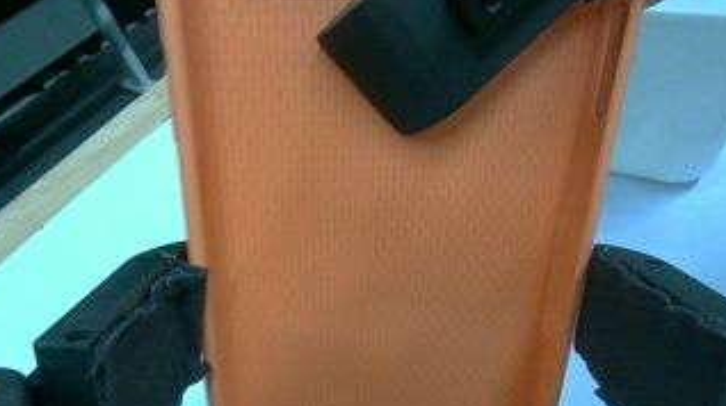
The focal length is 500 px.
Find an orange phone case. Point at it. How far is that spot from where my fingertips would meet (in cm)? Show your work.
Where the fingertips would meet: at (387, 289), depth: about 11.4 cm
Orange phone case: at (389, 245), depth: about 9.2 cm
Ahead = object depth - fingertip depth = 9.2 - 11.4 = -2.2 cm
Right of the fingertips: about -0.1 cm
Down from the fingertips: about -1.0 cm
Straight-line distance = sqrt(ahead^2 + right^2 + down^2) = sqrt((-2.2)^2 + (-0.1)^2 + (-1.0)^2) = 2.4 cm
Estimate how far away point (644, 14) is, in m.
0.193
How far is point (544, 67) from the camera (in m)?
0.082
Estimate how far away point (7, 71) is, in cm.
144.4
